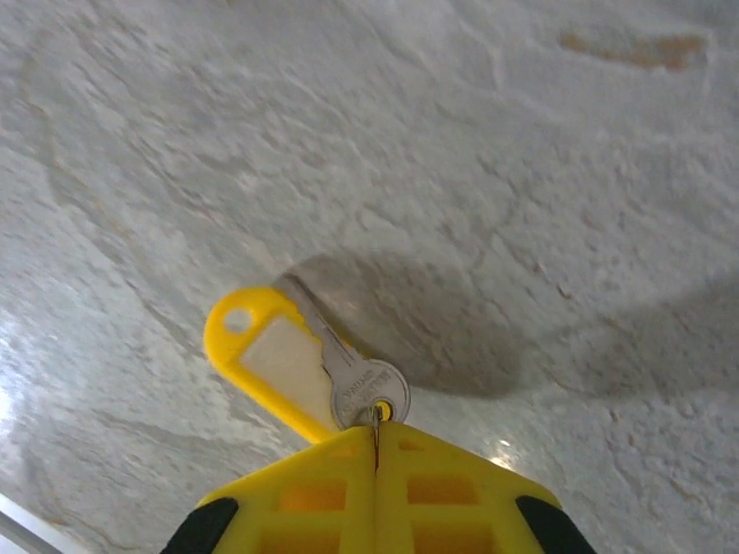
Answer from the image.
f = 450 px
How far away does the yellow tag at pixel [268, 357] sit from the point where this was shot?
0.10 meters, roughly.

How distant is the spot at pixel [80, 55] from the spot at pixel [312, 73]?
Estimated: 0.06 meters.

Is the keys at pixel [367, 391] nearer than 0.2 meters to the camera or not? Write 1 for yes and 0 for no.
1

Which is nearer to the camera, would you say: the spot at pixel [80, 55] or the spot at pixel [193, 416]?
Closer: the spot at pixel [80, 55]

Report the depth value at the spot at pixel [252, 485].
Somewhere near 0.07 meters.

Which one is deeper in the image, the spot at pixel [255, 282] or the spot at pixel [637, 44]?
The spot at pixel [255, 282] lies farther out.

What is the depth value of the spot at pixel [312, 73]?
Its depth is about 0.09 meters.

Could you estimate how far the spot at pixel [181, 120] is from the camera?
Somewhere near 0.10 meters.

